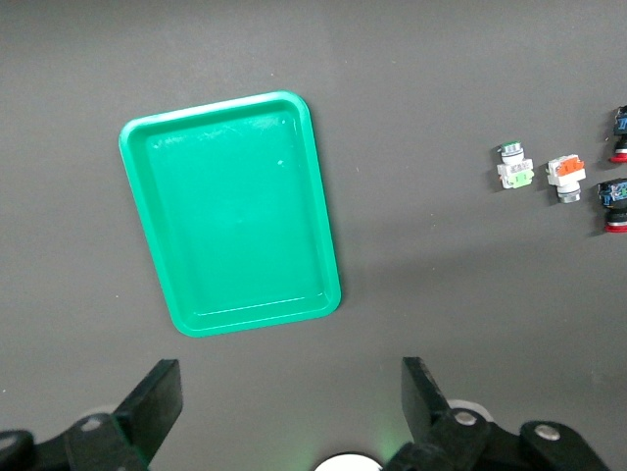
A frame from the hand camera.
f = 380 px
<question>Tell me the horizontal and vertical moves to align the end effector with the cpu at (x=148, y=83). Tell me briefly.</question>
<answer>I can't spot any cpu.</answer>
<question>Locate a green tray and estimate the distance from the camera (centimeters).</question>
<answer>(x=230, y=210), 56.7 cm</answer>
